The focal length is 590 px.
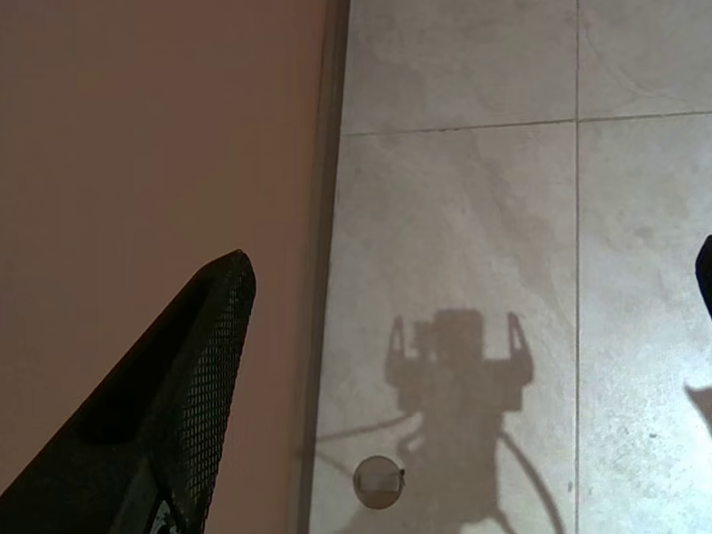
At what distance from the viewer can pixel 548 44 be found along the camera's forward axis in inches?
28.65

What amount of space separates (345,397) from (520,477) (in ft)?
0.755

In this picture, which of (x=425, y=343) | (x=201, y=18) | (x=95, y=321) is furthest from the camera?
(x=425, y=343)

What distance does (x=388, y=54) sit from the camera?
2.671 feet

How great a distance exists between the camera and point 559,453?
24.65 inches

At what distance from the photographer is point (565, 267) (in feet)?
2.156

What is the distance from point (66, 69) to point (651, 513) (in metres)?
0.656

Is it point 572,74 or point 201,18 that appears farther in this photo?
point 572,74

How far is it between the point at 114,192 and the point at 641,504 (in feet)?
1.909

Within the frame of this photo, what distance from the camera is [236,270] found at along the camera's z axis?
0.147 metres

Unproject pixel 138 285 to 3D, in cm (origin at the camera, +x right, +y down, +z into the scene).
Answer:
(-16.6, 1.5, 47.9)

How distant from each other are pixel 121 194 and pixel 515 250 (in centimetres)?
42.5

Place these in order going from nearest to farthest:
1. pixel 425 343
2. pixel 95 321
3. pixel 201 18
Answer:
pixel 95 321, pixel 201 18, pixel 425 343

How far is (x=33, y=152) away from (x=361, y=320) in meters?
0.428

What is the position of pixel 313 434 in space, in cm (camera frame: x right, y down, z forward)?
(-5.1, 20.7, 73.8)

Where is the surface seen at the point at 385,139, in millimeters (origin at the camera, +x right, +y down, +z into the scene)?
(42, -168, 787)

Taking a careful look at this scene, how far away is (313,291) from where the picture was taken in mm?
766

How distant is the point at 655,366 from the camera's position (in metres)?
0.601

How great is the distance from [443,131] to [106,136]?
429 mm

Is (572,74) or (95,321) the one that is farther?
(572,74)

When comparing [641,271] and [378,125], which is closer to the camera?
[641,271]

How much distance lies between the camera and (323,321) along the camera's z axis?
30.22 inches

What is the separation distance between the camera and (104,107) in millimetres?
452
